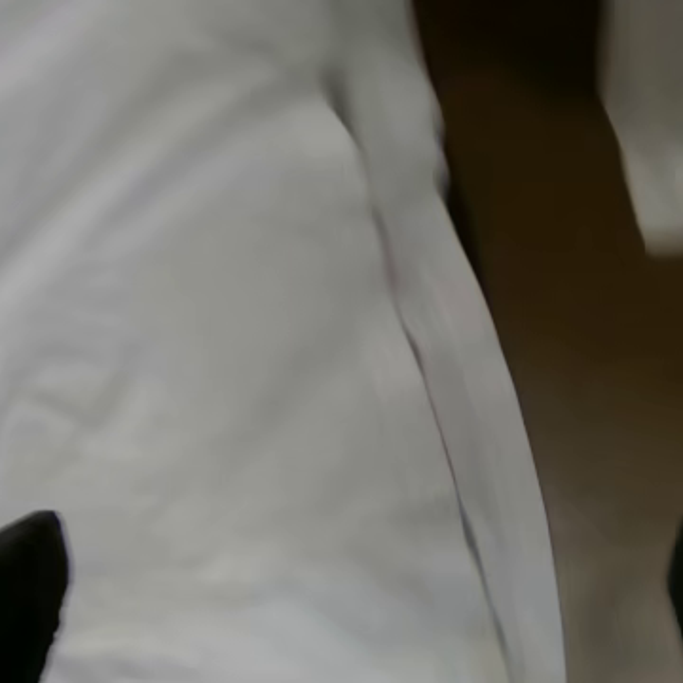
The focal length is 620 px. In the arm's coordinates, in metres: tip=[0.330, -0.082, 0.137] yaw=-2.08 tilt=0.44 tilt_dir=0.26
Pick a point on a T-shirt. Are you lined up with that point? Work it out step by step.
T-shirt: pixel (145, 285)
Where the gripper would land: (490, 388)
Gap right in the picture ~ -0.157 m
Gap up in the picture ~ 0.037 m
Picture right, in the arm's axes = (cos(yaw), sin(yaw)) = (cos(-2.08), sin(-2.08)) = (-0.487, -0.873)
Picture up, in the arm's axes = (-sin(yaw), cos(yaw)) = (0.873, -0.487)
Move = gap right * picture right + gap up * picture up = -0.157 * (-0.487, -0.873) + 0.037 * (0.873, -0.487) = (0.109, 0.119) m
Goal = tip + move = (0.330, -0.082) + (0.109, 0.119) = (0.439, 0.037) m
Distance to move = sqrt(0.109**2 + 0.119**2) = 0.161 m
Lined up (within 0.02 m)? 0.161 >= 0.02, so no
